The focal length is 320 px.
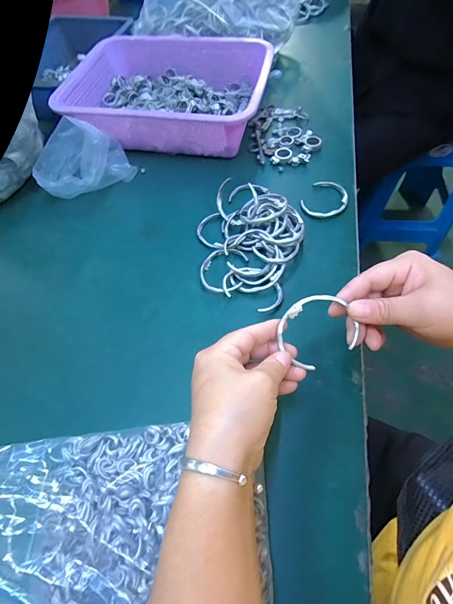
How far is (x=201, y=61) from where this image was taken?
1.773ft

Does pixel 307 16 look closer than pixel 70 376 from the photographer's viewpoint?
No

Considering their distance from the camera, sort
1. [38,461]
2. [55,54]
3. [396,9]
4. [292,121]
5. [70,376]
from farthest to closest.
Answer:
[396,9], [55,54], [292,121], [70,376], [38,461]

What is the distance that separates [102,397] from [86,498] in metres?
0.087

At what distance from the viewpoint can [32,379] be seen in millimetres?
328

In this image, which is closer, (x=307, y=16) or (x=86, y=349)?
(x=86, y=349)

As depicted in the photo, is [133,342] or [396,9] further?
[396,9]

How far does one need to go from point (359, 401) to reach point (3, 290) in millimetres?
425

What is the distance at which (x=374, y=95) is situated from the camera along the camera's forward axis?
73.1 cm

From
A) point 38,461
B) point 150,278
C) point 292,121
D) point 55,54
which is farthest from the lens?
point 55,54

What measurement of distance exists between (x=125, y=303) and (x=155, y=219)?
13.8 cm

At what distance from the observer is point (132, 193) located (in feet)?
1.559

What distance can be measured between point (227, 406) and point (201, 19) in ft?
2.171

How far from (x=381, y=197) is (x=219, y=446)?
1.040 m

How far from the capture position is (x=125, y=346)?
1.142 feet

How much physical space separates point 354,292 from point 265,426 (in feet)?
0.438

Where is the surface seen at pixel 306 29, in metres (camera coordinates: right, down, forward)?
(0.173, -0.585, 0.683)

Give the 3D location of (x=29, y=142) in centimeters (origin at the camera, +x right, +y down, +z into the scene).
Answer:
(-27.1, -21.9, 43.8)

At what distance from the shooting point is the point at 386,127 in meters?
0.781

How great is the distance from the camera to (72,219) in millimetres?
450

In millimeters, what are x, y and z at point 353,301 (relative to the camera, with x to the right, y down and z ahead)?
(103, 0, 256)

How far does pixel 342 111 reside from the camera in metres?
0.533

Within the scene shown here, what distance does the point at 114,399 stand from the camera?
0.315 metres
